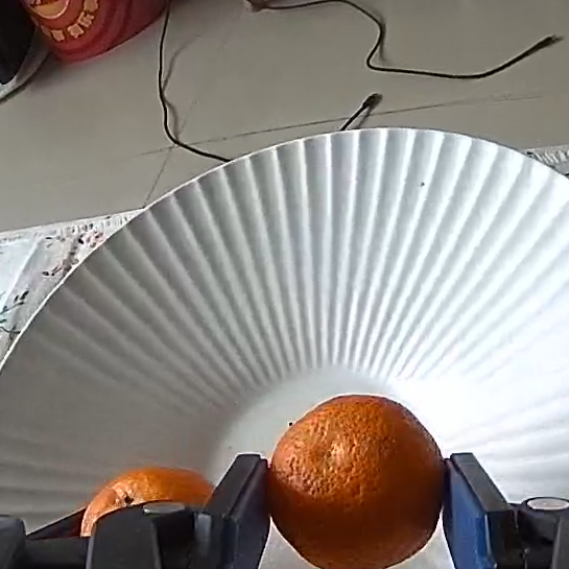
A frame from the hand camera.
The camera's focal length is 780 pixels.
Suppose someone pokes the white ribbed plate at (439, 273) so it slides right in the picture; does it go away from the centre or toward the centre of the frame?
a) away from the centre b) toward the centre
-> a) away from the centre
Suppose the picture is shown in a mirror. Does the white ribbed plate at (439, 273) then appear on the left?
a) no b) yes
-> b) yes
